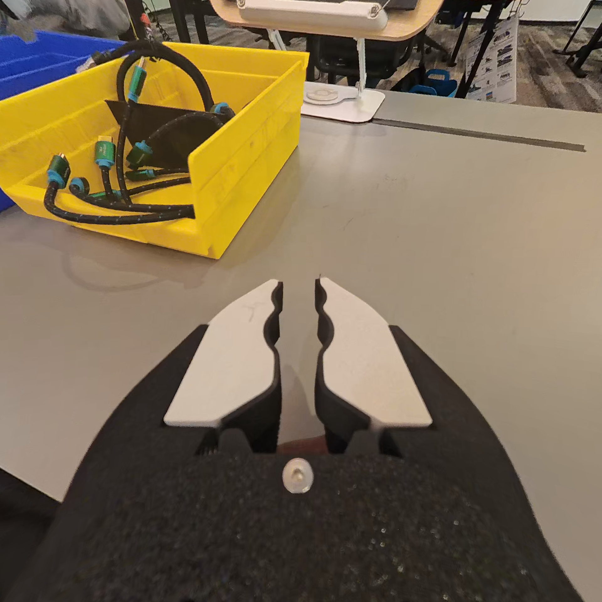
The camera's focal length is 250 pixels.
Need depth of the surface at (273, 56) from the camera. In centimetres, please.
31.5 centimeters
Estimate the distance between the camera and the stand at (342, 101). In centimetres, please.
49.4 centimeters
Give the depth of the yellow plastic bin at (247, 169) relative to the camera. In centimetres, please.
24.7 centimeters
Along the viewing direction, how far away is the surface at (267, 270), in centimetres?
24.4 centimeters
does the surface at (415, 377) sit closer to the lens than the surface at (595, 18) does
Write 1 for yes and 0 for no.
1
